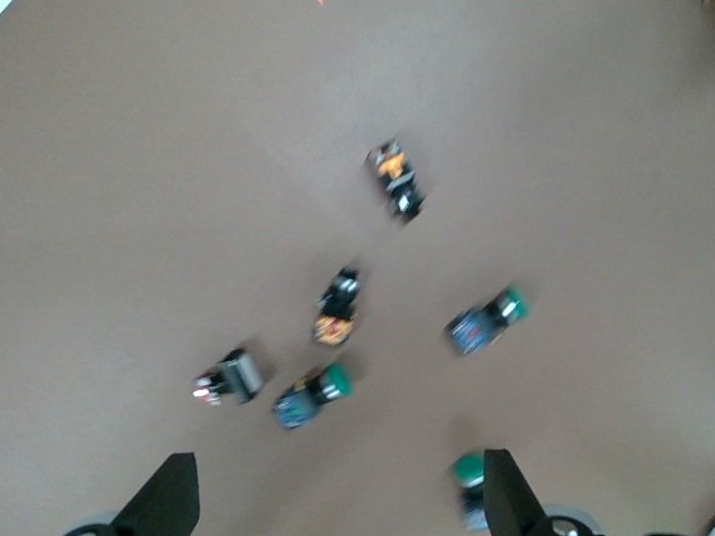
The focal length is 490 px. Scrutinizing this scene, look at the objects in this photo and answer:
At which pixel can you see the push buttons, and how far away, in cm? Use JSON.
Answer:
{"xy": [314, 400], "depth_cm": 50.4}

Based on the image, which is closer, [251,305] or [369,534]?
[251,305]

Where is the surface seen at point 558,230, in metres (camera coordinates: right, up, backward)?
(0.213, 0.039, -0.510)

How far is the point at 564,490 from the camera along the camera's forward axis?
0.552 metres

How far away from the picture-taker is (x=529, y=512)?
11.1 cm

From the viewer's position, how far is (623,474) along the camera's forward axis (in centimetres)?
55.1

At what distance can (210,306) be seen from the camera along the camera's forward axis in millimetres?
512

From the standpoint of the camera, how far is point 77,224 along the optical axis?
49.7 centimetres

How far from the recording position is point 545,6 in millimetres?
479

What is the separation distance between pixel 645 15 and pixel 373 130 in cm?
29.6

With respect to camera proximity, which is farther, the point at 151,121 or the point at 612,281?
the point at 612,281

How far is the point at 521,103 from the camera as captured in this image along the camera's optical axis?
49.2 centimetres

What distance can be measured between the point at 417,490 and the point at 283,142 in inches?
16.09

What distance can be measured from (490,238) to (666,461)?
1.130 feet

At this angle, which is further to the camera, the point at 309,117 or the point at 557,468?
the point at 557,468

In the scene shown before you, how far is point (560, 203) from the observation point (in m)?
0.506

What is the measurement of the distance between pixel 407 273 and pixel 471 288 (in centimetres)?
7.1

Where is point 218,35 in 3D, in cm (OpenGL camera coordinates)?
(-13.3, 22.3, -47.6)
